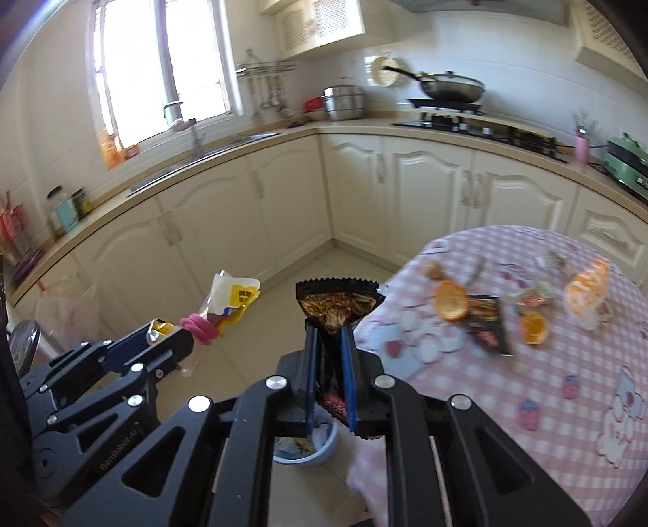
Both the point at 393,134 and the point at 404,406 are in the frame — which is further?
the point at 393,134

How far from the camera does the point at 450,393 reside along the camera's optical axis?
0.574 ft

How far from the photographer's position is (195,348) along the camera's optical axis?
147mm

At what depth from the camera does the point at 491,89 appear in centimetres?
80.1

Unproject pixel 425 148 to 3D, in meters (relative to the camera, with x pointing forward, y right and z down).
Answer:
(0.816, 0.378, -0.466)

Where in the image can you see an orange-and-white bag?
[587,290]

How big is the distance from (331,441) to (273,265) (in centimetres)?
97.2

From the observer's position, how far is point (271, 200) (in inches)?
45.26

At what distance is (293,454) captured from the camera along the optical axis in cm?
64.8

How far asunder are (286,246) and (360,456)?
1.236 metres

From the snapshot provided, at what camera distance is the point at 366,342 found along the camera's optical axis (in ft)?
0.775

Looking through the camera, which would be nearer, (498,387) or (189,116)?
(498,387)

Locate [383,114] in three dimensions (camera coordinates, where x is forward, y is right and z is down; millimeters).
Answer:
(1365, 370, -1024)

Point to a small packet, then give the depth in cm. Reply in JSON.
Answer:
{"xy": [533, 295], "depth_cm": 22.2}

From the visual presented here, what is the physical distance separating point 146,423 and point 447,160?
0.999 m

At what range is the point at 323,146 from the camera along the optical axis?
1.193m

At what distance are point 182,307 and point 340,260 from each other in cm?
92.5

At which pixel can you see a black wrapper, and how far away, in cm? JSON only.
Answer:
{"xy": [338, 306], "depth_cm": 12.6}

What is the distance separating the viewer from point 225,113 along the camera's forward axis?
52.16 inches

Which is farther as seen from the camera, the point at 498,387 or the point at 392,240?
the point at 392,240

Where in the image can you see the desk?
[567, 365]
